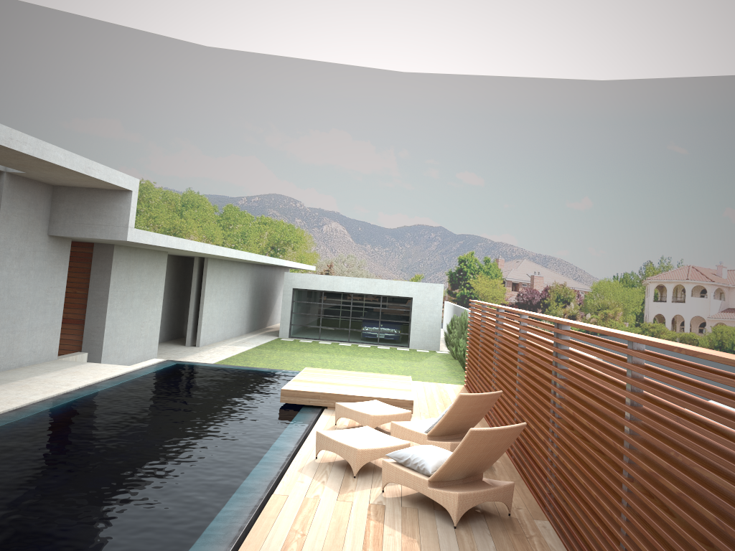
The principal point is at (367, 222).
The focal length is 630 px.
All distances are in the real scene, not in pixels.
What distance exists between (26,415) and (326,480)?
417 cm

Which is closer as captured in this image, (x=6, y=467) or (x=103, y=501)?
(x=103, y=501)

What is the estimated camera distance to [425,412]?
9808 mm

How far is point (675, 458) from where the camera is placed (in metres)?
3.36

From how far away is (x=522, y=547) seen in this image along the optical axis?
16.1 ft

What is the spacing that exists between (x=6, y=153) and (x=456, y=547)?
734 cm

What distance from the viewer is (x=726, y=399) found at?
8.89 feet

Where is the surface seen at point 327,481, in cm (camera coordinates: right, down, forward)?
(-38, 250, 612)

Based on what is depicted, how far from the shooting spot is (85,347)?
1413cm

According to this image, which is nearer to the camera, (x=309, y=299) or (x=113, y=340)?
(x=113, y=340)

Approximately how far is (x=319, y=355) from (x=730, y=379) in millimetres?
19442

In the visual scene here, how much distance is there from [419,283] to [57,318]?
16.8 metres

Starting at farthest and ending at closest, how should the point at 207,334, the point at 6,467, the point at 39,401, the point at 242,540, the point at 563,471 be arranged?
the point at 207,334 → the point at 39,401 → the point at 6,467 → the point at 563,471 → the point at 242,540

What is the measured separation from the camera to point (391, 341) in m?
26.8

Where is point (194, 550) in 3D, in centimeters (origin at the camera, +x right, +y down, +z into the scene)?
(-120, 229, 442)

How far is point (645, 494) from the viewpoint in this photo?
11.6 feet

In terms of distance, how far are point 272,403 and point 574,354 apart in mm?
5680

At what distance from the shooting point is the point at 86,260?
47.8 ft

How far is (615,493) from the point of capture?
4082 millimetres

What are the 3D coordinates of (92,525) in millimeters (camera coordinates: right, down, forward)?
(-2045, 2254, 4712)

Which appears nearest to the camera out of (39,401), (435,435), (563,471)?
(563,471)

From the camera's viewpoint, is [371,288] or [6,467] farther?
[371,288]

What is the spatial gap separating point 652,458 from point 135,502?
402 centimetres
